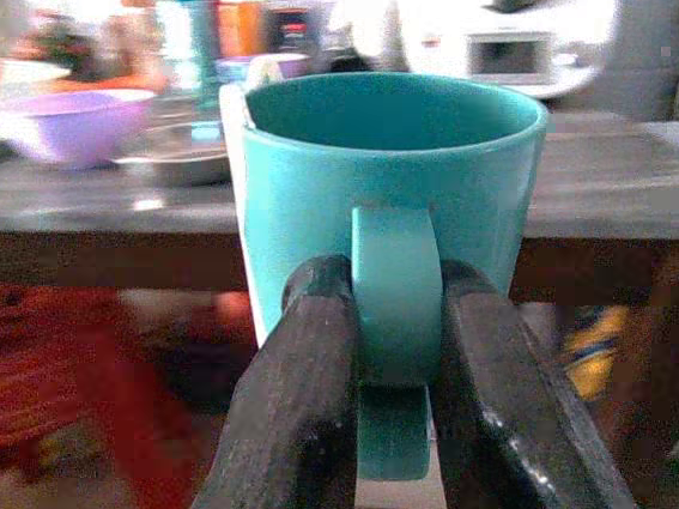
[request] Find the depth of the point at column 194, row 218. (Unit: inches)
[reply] Close to 16.1in.
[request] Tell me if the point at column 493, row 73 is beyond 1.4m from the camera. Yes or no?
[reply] No.
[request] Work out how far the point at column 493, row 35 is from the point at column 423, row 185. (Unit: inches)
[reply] Close to 27.8in.
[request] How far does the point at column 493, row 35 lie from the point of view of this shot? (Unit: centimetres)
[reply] 69.7cm, roughly.
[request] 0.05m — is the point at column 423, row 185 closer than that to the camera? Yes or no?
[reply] No.
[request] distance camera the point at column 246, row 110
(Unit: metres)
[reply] Its depth is about 0.116m.
